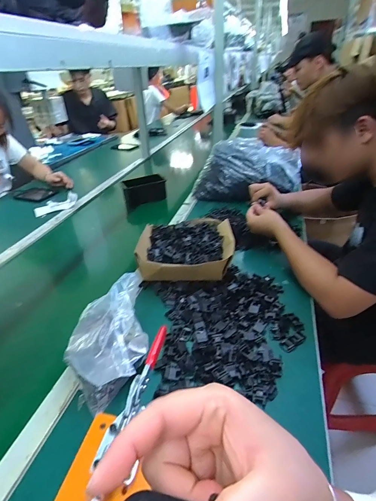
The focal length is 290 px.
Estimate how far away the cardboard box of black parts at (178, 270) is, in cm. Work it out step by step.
Edge pixels: (135, 256), (235, 249)
True size ~ 26.9 cm
Size in pixels = sqrt((235 - 135)**2 + (256 - 249)**2) = 100 px
Depth = focal length * true size / size in pixels = 290 * 26.9 / 100 = 78.0 cm
